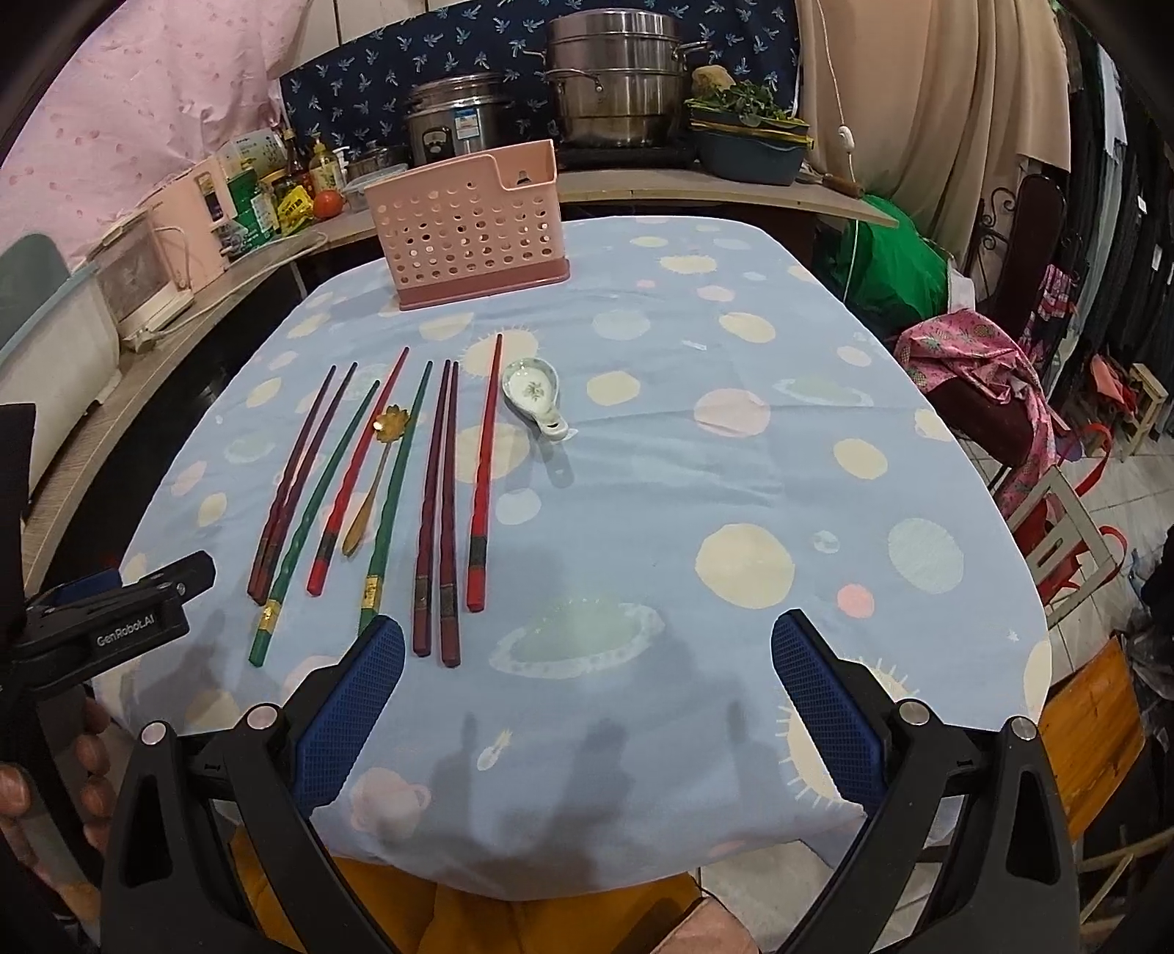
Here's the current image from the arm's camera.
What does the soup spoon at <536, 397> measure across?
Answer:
3.2 cm
